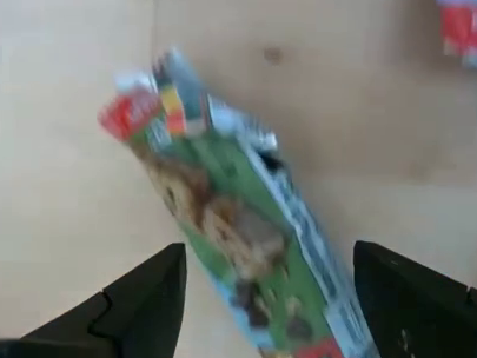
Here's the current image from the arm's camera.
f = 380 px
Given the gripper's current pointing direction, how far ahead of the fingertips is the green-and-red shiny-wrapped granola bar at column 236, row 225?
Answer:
10 mm
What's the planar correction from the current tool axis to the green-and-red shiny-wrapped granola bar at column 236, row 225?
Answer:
Left: 9 mm, up: 4 mm
